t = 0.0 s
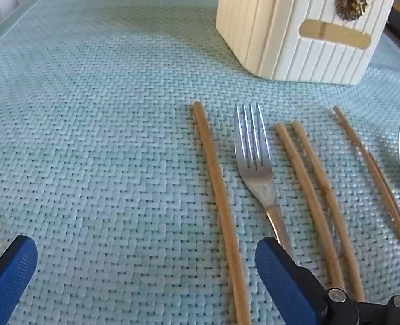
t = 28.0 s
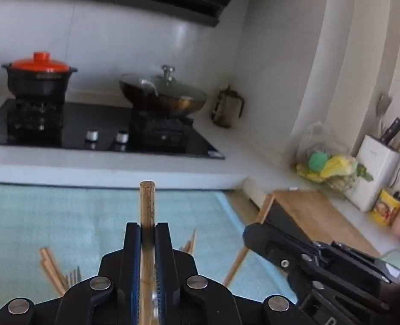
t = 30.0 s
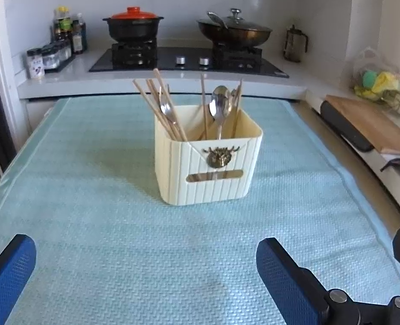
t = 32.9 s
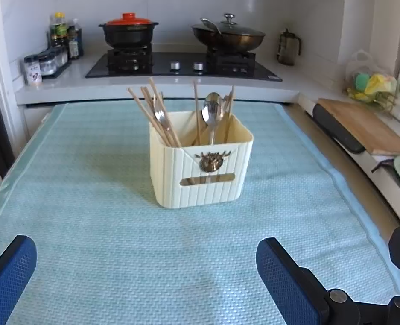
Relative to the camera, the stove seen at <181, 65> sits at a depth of nine hundred ninety-one millimetres.
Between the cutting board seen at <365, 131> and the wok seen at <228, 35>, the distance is five hundred ninety-two millimetres.
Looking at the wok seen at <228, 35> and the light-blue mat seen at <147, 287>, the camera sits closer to the light-blue mat.
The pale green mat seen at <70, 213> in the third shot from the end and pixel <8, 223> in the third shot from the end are one hundred thirty-two millimetres apart.
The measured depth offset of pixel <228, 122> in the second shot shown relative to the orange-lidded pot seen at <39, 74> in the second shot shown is six hundred seventeen millimetres.
